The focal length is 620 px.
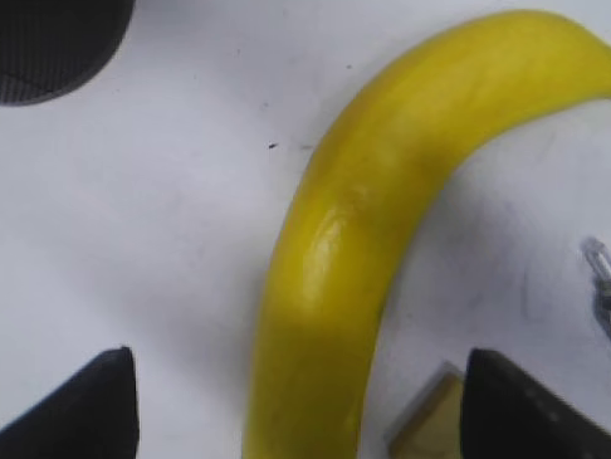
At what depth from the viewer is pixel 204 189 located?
0.199 m

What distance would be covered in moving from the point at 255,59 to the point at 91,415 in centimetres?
13.3

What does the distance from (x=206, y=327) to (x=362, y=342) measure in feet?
0.178

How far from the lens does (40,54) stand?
0.165 meters

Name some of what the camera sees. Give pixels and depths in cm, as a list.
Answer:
- banana (365, 252): 16.9 cm

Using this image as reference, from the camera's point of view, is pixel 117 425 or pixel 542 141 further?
pixel 542 141

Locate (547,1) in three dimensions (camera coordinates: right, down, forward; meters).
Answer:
(0.075, -0.070, 0.196)

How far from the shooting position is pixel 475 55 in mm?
170

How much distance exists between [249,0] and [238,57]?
18 millimetres

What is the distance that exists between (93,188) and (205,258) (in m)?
0.043

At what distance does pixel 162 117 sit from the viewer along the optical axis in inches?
7.81

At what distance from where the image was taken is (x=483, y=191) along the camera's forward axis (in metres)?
0.198

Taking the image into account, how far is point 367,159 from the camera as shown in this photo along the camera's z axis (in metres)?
0.169

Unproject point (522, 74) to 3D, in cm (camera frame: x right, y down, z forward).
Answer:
(5.8, -4.2, 17.0)

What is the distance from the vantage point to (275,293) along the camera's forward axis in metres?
0.177

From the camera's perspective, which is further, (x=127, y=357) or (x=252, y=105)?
(x=252, y=105)

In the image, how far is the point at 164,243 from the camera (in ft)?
0.655

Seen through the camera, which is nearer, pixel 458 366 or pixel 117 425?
pixel 117 425
